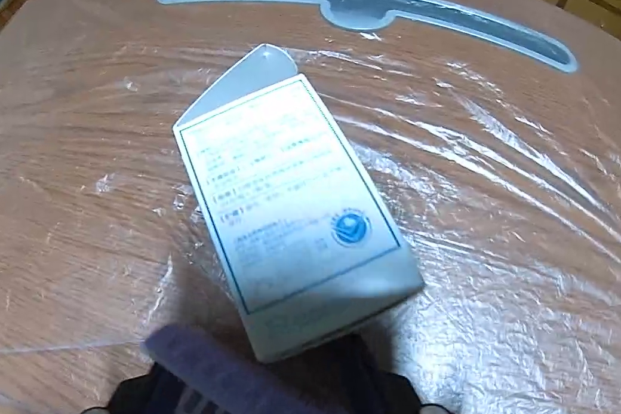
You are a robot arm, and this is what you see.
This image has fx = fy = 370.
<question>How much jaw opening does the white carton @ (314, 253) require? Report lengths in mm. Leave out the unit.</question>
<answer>50</answer>
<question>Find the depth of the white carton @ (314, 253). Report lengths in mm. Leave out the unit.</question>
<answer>102</answer>
